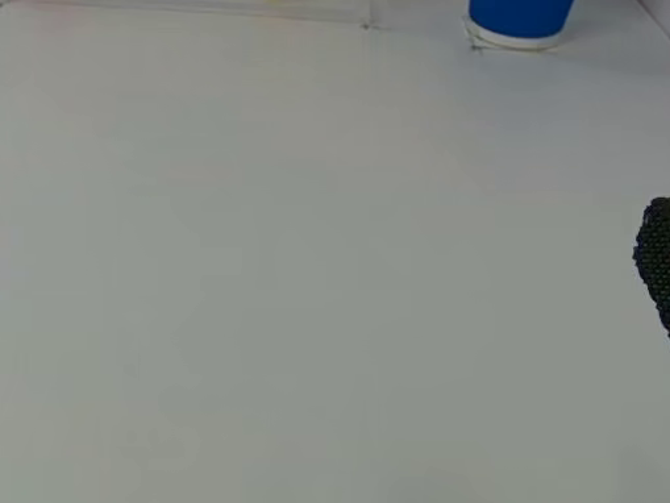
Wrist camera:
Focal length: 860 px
Distance from the spot at [100, 360] to the spot at [40, 291] (inches)? -> 1.7 inches
Say the depth of the spot at [100, 360]. Measure in inches. -> 11.2 inches
Which of the two, the spot at [34, 458] or the spot at [40, 291], is further from the camera? -> the spot at [40, 291]
camera to the spot at [157, 287] distance pls
Measure in inches. -> 12.6 inches
How much distance separates the camera from the spot at [391, 385] (inches)? -> 11.5 inches
Tell me how far into the scene the spot at [515, 447] sits, measured from the camera. Measure in inches. -> 10.9 inches
